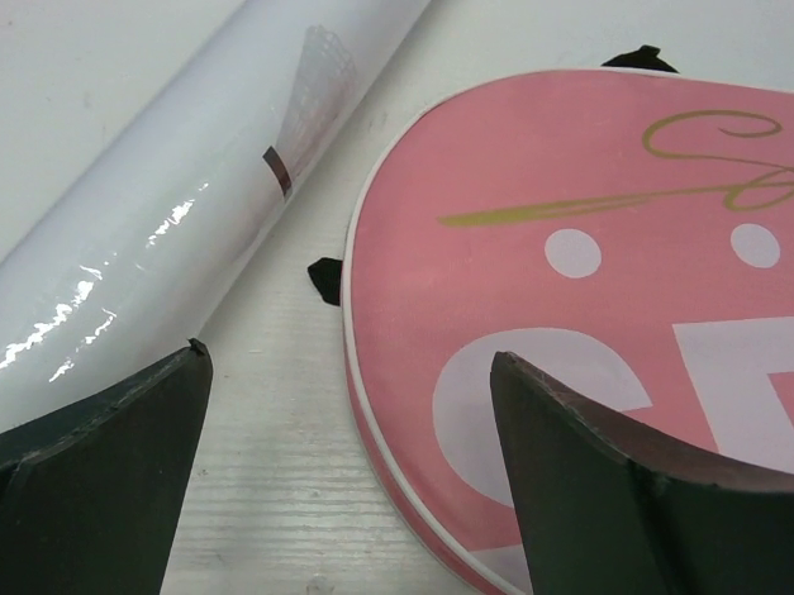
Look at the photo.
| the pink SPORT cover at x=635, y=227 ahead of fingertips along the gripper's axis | 2.9 inches |
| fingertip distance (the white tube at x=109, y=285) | 3.1 inches |
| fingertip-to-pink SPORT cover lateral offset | Right by 4.2 inches |
